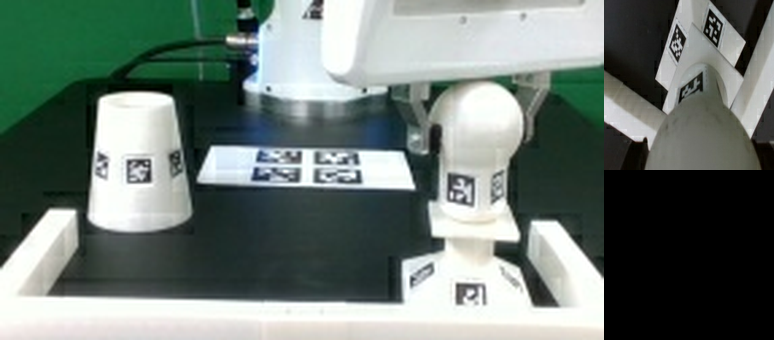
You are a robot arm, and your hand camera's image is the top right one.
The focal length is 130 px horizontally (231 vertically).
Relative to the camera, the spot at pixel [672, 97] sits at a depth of 16.0 cm.
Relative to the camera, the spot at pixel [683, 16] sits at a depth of 16.8 cm.
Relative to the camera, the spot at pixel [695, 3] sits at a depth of 16.3 cm.
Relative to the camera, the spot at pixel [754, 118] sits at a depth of 17.1 cm.
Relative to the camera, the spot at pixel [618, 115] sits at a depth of 17.3 cm.
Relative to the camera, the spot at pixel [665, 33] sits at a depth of 17.8 cm.
